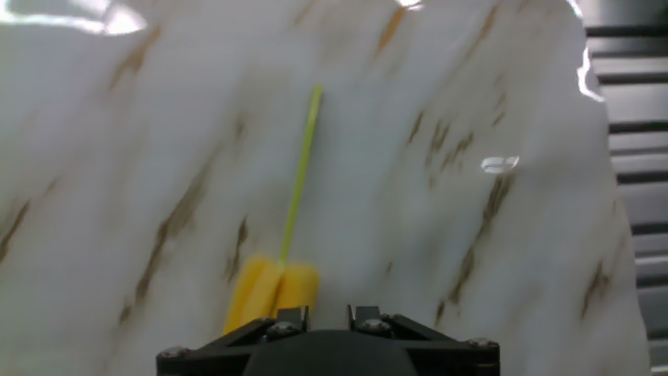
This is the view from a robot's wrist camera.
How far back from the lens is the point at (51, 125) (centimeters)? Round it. 30 cm.
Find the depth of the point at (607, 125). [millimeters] 358 mm.
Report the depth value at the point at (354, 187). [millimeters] 322 mm.
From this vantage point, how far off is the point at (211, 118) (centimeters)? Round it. 31 cm.
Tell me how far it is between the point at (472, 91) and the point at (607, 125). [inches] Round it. 4 in.
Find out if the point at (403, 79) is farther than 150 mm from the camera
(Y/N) Y.
